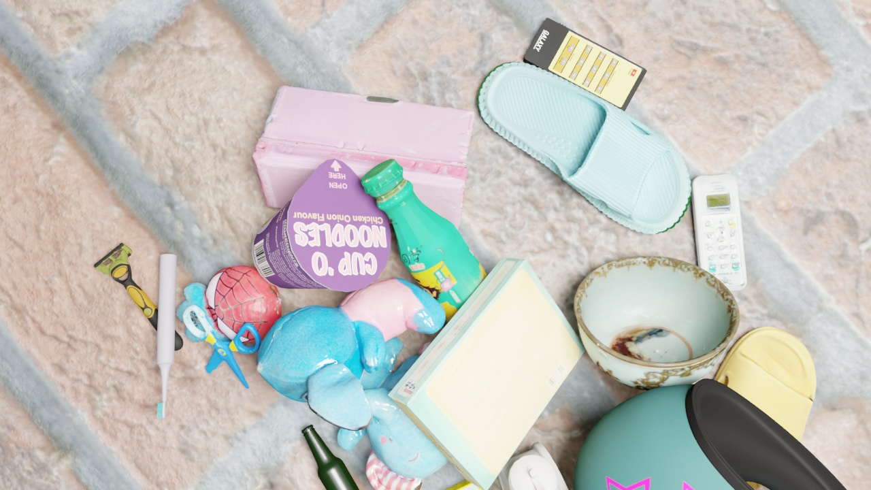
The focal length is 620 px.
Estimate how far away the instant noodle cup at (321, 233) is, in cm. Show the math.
Edges: (359, 178), (268, 281)
Actual size ≈ 14.8 cm
Size in pixels = sqrt((359 - 268)^2 + (281 - 178)^2) = 137 px
Depth = focal length * actual size / size in pixels = 620 * 14.8 / 137 = 67.0 cm
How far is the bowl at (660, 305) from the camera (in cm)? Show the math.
Edges: (576, 322), (739, 322)
Actual size ≈ 17.3 cm
Size in pixels = 739 - 576 = 163 px
Depth = focal length * actual size / size in pixels = 620 * 17.3 / 163 = 65.8 cm
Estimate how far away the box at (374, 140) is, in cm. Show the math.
Edges: (256, 143), (467, 170)
Actual size ≈ 24.4 cm
Size in pixels = sqrt((467 - 256)^2 + (170 - 143)^2) = 213 px
Depth = focal length * actual size / size in pixels = 620 * 24.4 / 213 = 71.0 cm
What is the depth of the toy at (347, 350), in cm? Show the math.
Edges: (412, 283), (314, 413)
Actual size ≈ 16.5 cm
Size in pixels = sqrt((412 - 314)^2 + (413 - 283)^2) = 163 px
Depth = focal length * actual size / size in pixels = 620 * 16.5 / 163 = 62.8 cm
